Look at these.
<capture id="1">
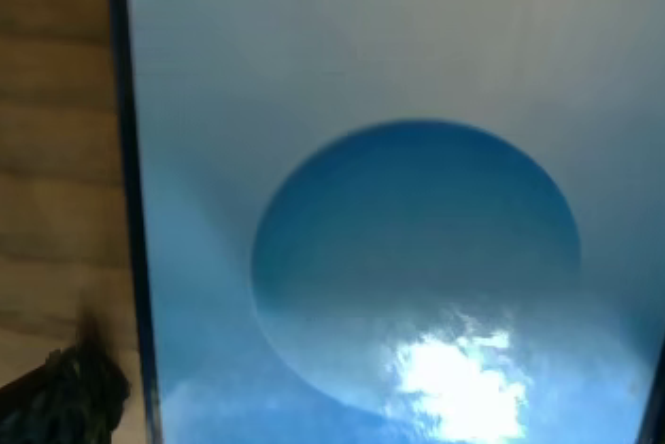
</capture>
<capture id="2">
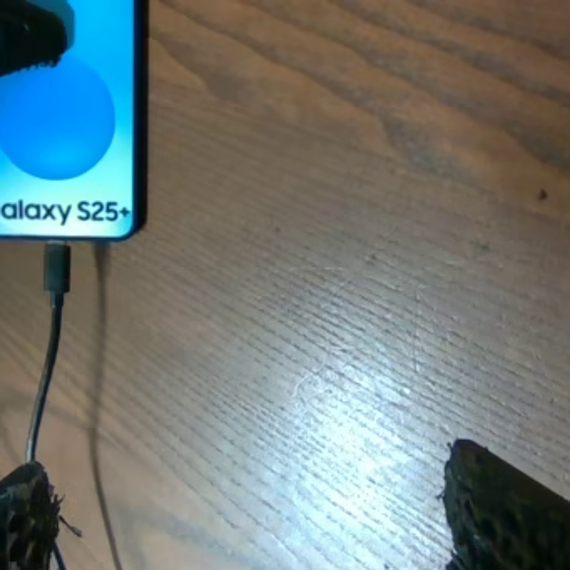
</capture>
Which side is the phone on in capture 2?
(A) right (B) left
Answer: B
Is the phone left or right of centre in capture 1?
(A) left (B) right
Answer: B
